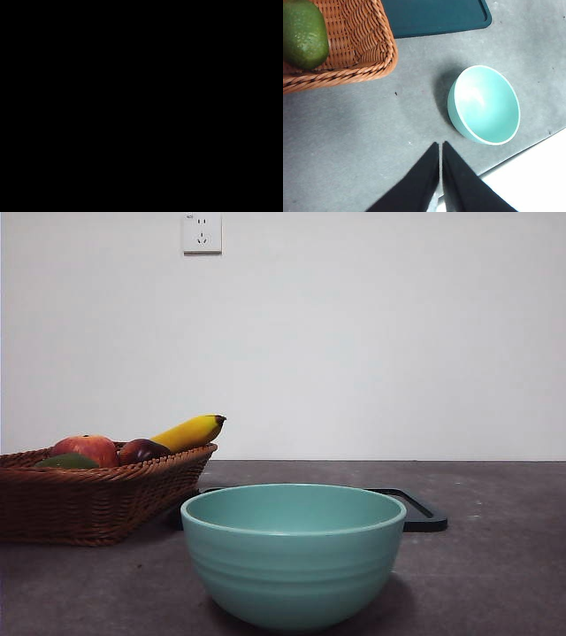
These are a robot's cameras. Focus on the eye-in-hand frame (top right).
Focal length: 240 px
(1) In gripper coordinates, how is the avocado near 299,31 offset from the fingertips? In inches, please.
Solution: Left 5.6 inches, up 1.6 inches, forward 5.8 inches.
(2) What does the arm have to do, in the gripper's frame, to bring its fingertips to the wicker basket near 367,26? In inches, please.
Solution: Left 3.8 inches, up 1.5 inches, forward 8.6 inches.
